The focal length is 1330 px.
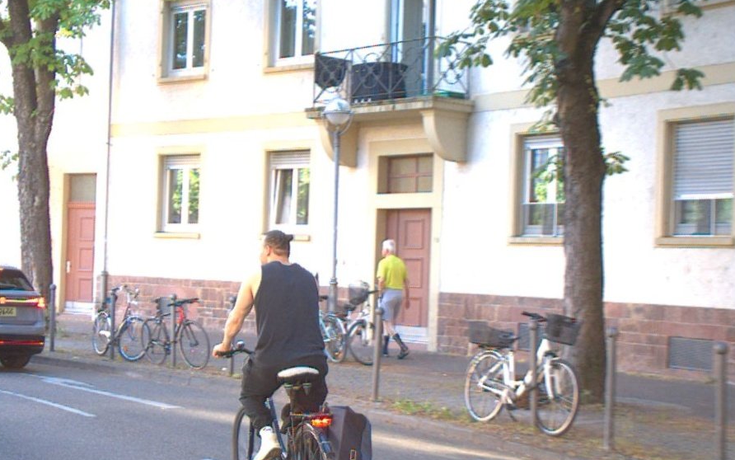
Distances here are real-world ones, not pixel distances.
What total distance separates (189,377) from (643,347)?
631 centimetres

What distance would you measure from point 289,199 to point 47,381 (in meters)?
9.49

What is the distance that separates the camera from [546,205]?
2074 centimetres

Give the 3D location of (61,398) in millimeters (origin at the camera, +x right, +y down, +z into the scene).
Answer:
(-3477, 1819, 14911)

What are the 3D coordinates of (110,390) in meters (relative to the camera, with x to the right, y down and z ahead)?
(-3.14, 1.87, 16.12)

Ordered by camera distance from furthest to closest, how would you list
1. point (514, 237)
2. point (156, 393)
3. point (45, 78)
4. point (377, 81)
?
point (45, 78), point (377, 81), point (514, 237), point (156, 393)

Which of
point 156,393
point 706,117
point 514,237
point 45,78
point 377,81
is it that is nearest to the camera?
point 156,393

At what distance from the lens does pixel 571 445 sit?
1195 cm

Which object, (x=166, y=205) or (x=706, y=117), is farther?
(x=166, y=205)

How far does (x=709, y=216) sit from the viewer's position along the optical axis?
18.2 metres

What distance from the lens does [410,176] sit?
23.2 m

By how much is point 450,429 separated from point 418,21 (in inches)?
482

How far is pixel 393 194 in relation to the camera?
76.1 ft

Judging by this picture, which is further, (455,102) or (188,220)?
(188,220)

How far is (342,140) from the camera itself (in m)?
23.5

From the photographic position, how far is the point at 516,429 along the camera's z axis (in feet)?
42.0

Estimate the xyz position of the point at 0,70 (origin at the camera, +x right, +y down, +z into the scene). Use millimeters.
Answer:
(-7082, -2945, 25438)

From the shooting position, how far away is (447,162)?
22272 mm

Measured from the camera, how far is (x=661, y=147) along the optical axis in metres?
18.7

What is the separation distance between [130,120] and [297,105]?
15.4 feet

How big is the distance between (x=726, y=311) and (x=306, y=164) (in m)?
9.70

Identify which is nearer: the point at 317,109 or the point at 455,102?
the point at 455,102

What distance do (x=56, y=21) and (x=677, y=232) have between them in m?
11.8
